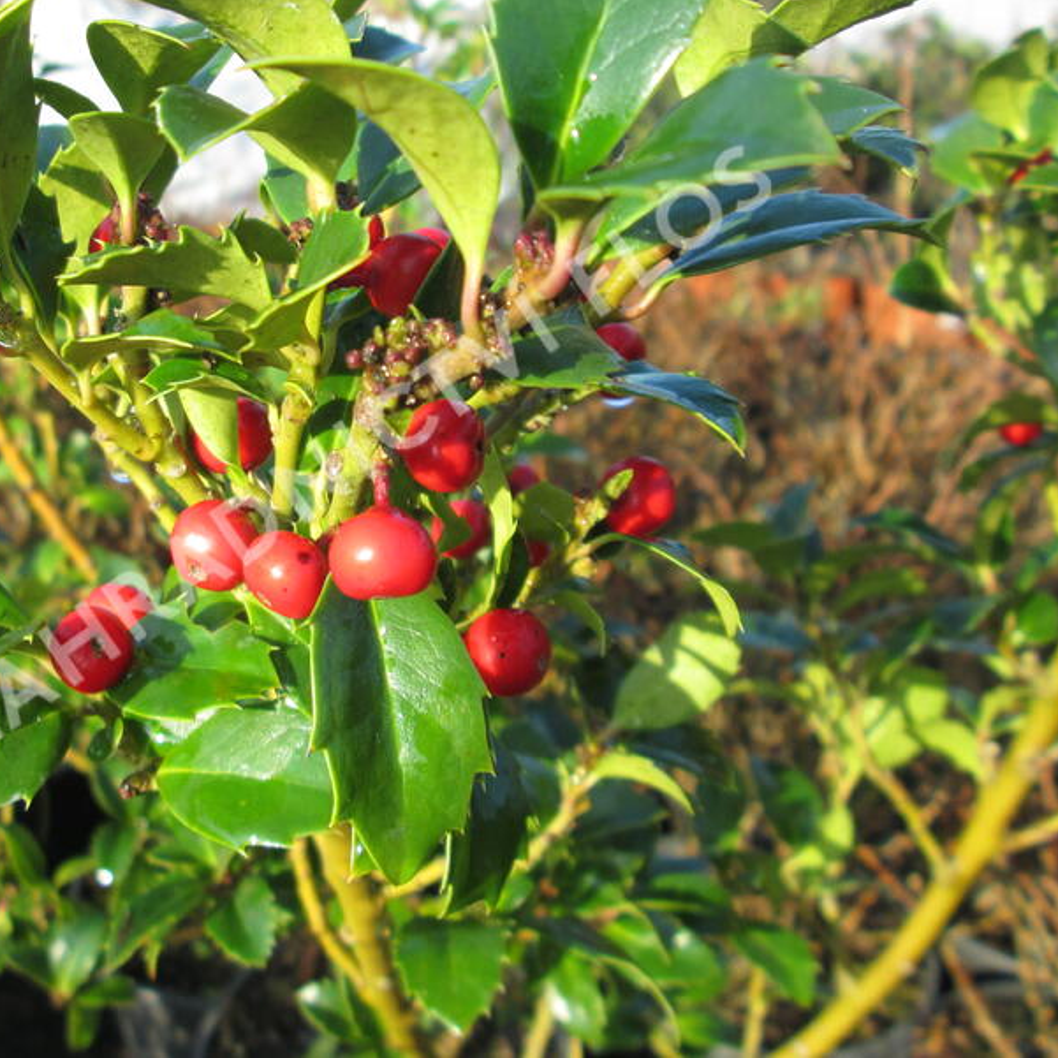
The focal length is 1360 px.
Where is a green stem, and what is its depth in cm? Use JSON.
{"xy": [293, 426], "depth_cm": 14.0}
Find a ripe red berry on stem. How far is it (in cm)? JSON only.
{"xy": [382, 555], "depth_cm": 12.7}
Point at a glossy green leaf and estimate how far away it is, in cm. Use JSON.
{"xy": [599, 20], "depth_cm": 12.1}
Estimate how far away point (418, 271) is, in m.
0.14
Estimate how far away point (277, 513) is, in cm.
14.7
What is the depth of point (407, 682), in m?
0.14
